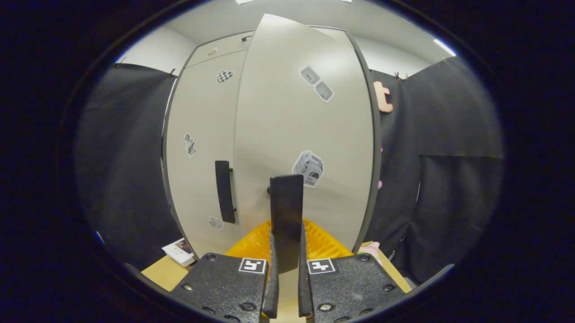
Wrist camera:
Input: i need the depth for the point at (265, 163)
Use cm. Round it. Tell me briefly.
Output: About 16 centimetres.
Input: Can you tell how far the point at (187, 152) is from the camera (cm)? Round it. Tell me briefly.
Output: 17 centimetres, roughly.
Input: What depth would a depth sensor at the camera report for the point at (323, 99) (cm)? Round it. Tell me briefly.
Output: Maybe 15 centimetres.
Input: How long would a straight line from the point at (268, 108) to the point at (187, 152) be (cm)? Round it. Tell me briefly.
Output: roughly 14 centimetres
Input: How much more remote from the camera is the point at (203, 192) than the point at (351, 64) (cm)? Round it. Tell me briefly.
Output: Roughly 5 centimetres.
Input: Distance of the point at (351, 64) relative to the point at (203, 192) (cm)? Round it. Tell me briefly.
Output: Looks like 29 centimetres.
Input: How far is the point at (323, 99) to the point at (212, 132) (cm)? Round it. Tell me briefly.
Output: About 15 centimetres apart.
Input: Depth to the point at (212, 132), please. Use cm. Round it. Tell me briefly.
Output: About 17 centimetres from the camera.
